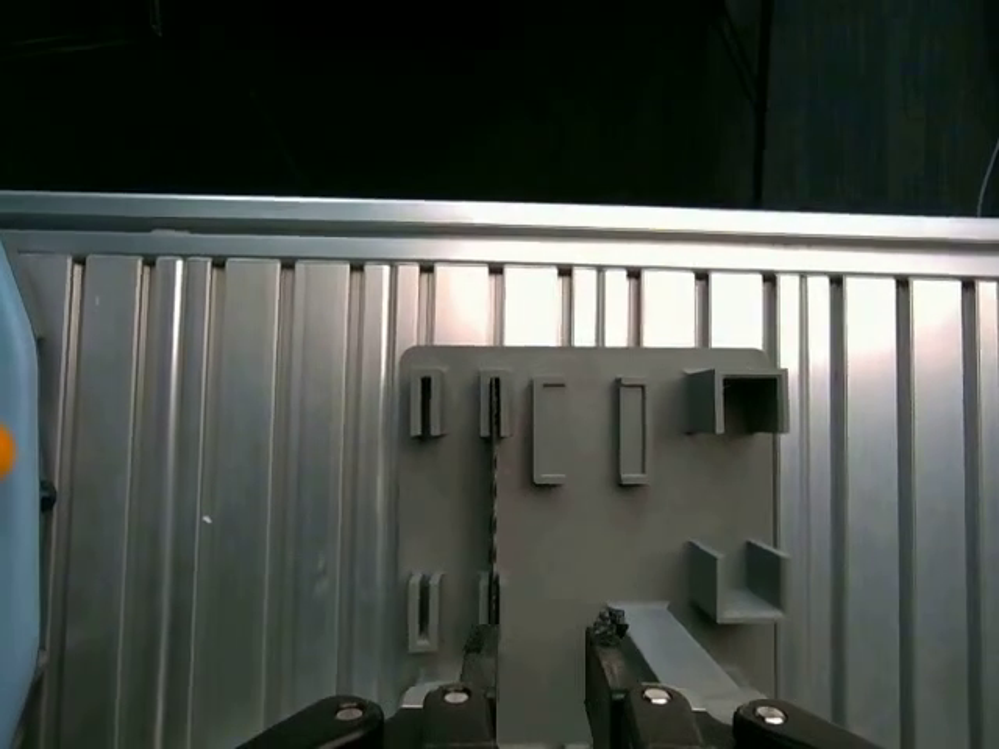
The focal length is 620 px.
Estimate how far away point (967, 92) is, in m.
1.205
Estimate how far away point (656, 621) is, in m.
0.315
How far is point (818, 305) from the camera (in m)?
0.360
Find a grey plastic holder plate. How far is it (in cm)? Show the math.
Position in the image: (609, 476)
Edge pixels: (398, 544), (770, 544)
Span in pixels = 770 - 398 = 372 px
True span: about 20.7 cm
Depth = focal length * true span / span in pixels = 620 * 20.7 / 372 = 34.5 cm
